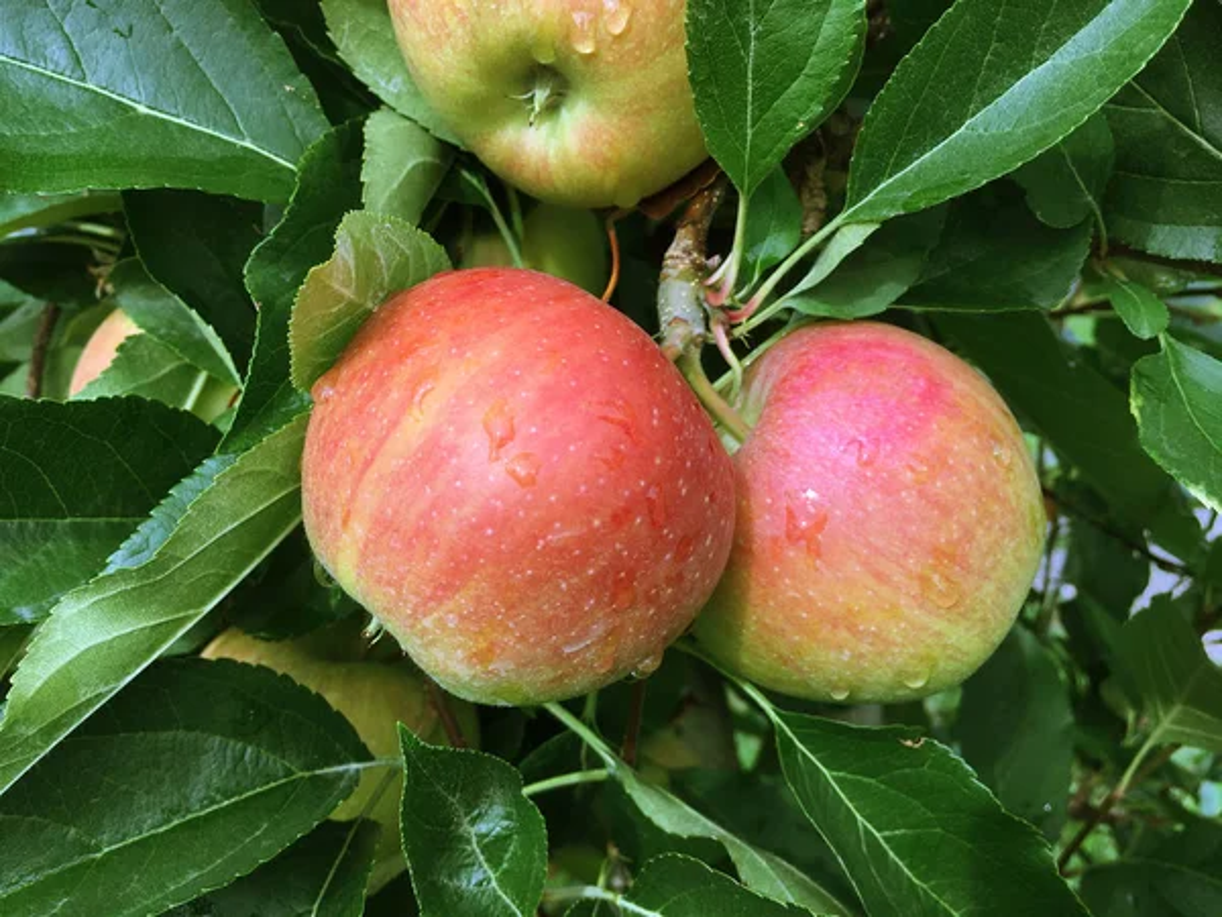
> What's the 3D distance the brown twig @ (x=1111, y=805) to the green apple @ (x=361, y=708)?
a. 0.229 metres
b. 0.387 metres
a.
> How much distance separates the camera from the apple @ (x=514, y=488)?
a. 0.552 metres
b. 0.280 metres
b.
> If you measured from the camera, would the spot at (x=1155, y=174) or the brown twig @ (x=1111, y=805) be closer?
a. the spot at (x=1155, y=174)
b. the brown twig @ (x=1111, y=805)
a.
